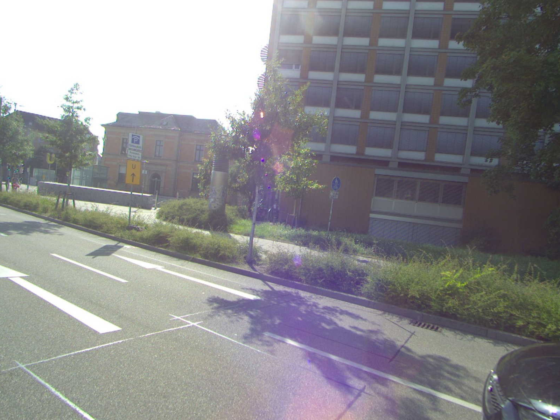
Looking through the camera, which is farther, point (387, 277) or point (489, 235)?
point (489, 235)

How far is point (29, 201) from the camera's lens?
17717 millimetres

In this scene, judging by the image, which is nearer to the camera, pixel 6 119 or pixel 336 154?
pixel 6 119

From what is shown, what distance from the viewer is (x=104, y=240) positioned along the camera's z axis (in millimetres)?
11467

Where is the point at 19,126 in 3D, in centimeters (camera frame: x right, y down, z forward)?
(-1774, -546, 2333)

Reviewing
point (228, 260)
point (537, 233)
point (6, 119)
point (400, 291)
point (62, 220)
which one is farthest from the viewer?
point (6, 119)

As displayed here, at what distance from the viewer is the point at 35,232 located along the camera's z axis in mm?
11143

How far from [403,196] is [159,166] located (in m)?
38.7

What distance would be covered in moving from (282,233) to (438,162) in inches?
953

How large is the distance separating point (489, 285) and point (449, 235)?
17703 mm

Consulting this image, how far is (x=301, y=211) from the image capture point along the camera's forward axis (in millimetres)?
24730

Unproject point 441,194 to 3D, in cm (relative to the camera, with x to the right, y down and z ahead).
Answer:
(1062, -97, 2301)

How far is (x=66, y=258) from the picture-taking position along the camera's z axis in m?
7.67

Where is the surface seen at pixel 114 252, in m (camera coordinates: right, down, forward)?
(-4.49, 1.12, 9.25)

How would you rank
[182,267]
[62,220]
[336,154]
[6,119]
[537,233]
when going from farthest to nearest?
[336,154] → [6,119] → [537,233] → [62,220] → [182,267]

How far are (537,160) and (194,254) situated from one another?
1291cm

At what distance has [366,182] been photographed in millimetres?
23807

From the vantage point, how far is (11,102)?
76.2 ft

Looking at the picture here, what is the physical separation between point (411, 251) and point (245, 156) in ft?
30.6

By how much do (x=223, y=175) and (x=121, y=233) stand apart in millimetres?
7271

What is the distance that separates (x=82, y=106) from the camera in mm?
16472

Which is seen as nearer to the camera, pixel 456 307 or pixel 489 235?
pixel 456 307

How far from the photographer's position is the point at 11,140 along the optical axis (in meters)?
23.0
